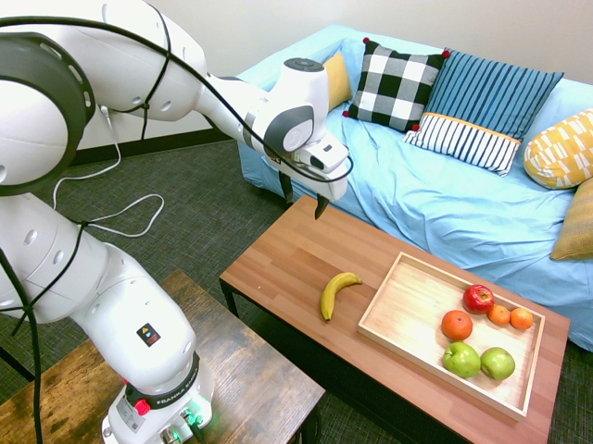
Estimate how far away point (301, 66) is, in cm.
62.3
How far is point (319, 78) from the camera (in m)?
0.62
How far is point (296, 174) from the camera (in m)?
0.81
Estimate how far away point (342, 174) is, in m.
0.73
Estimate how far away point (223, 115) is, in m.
0.64
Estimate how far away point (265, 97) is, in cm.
61.9
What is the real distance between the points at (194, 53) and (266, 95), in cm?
24.2
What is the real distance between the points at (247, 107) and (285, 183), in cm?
27.7
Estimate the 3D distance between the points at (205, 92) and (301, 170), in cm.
38.6
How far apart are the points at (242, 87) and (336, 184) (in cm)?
25.1
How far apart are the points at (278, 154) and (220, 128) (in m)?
0.13
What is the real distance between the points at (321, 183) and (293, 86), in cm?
21.9
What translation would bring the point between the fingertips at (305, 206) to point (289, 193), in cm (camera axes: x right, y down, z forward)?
-3.8, -3.0, -0.8
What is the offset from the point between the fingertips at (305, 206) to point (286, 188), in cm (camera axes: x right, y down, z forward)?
-4.4, -4.3, -1.4
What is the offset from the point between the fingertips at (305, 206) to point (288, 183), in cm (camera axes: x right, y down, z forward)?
-3.9, -5.2, -3.0
